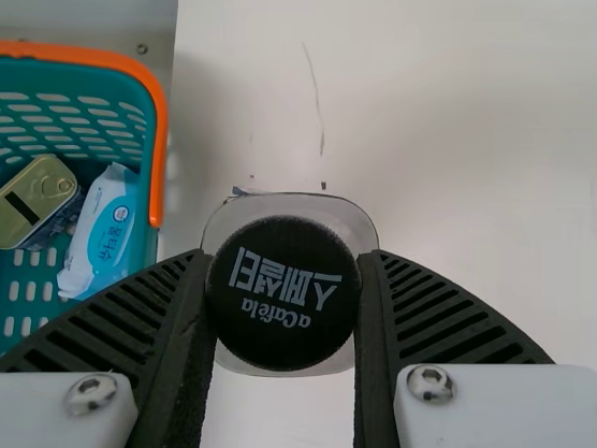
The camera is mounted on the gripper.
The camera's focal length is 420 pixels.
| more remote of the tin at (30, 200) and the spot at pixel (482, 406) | The tin at (30, 200). |
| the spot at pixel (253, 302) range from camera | 11 cm. |
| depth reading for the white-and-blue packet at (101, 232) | 42 cm. |
